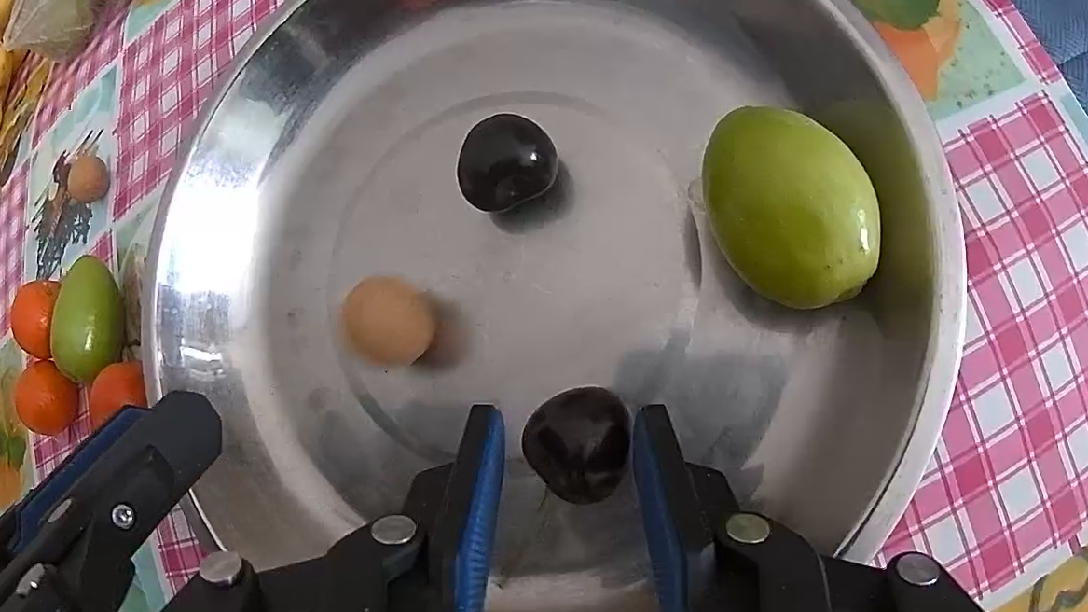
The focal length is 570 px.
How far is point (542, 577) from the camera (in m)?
0.14
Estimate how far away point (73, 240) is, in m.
0.23
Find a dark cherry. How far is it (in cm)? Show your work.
Location: (578, 432)
Opposite edges: (576, 388), (576, 502)
Apparent size = 502 - 388 = 114 px
True size ~ 2.6 cm
Depth = focal length * true size / apparent size = 570 * 2.6 / 114 = 13.0 cm
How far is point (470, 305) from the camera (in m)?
0.16
